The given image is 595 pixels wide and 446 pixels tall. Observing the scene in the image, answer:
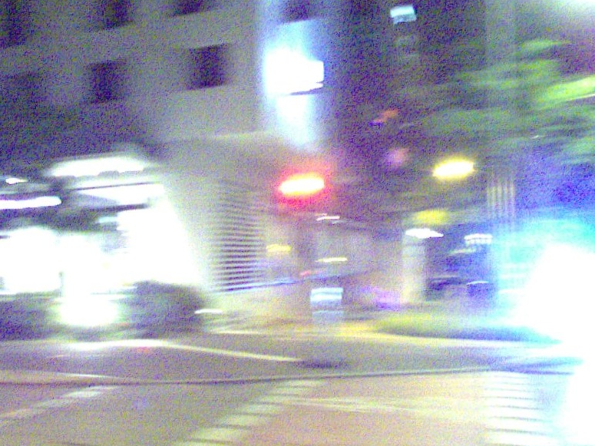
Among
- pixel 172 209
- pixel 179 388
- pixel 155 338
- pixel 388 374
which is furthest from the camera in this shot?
pixel 172 209

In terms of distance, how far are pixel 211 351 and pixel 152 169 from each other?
37.3ft

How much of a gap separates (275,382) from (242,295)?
15906mm

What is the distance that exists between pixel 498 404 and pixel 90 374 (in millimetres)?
5393

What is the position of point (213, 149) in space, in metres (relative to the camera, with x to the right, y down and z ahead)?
(-2.65, -2.25, 24.28)

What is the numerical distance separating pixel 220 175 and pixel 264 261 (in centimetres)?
544

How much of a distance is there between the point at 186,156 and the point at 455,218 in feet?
36.5

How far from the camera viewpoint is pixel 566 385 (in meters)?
10.3

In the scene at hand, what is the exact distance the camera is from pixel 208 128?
23099mm

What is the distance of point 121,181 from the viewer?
2372 centimetres

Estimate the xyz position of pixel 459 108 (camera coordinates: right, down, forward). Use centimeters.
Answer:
(586, -409, 3038)

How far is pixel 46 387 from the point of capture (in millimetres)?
9919

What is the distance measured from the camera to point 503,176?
93.2 feet

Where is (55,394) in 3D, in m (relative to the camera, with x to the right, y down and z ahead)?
(-3.08, 2.13, 9.38)

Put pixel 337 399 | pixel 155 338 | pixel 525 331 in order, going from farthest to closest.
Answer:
pixel 525 331, pixel 155 338, pixel 337 399

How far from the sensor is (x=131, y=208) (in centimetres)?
2883

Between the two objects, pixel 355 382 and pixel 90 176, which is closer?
pixel 355 382

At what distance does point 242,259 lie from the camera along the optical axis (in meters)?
27.3

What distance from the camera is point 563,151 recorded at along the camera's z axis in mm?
29076

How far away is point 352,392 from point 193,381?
2.39m

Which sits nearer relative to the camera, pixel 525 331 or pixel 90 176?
pixel 525 331

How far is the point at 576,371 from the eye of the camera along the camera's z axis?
12097 mm

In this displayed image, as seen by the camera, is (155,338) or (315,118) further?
(315,118)
